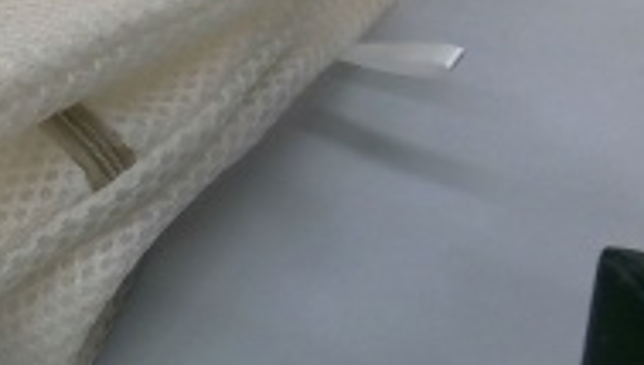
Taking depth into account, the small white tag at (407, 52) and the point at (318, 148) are 4.5 cm apart.
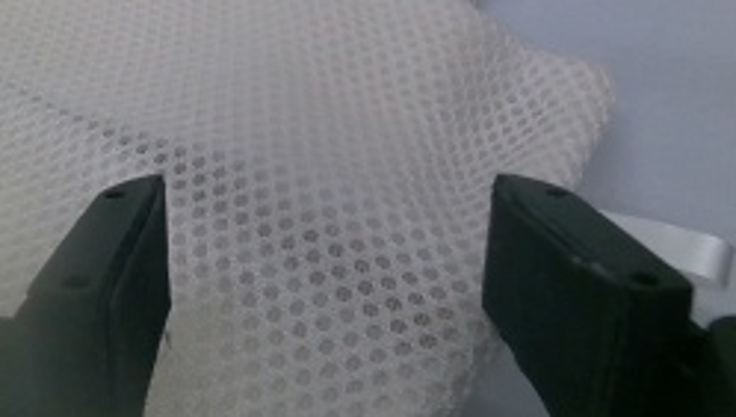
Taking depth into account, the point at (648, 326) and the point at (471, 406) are 5.6 cm apart.
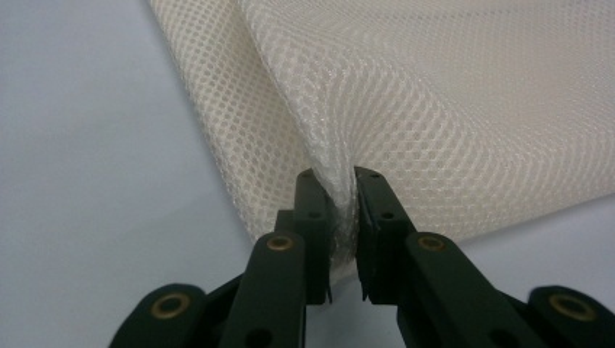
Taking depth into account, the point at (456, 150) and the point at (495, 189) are 2.1 cm apart.
